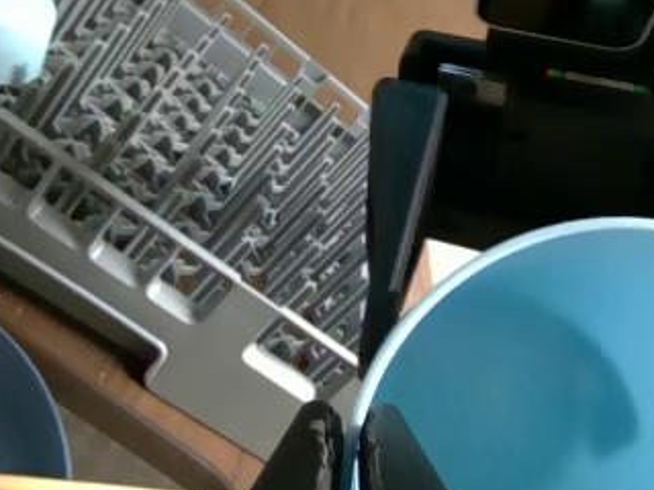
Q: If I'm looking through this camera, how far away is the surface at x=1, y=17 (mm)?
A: 418 mm.
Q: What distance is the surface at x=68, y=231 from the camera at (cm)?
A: 37.8 cm.
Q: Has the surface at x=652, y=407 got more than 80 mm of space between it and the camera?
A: Yes.
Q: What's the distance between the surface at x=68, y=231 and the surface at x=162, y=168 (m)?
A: 0.205 m.
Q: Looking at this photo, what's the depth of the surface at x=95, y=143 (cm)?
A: 53.5 cm.
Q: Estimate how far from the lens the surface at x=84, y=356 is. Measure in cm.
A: 41.0 cm.
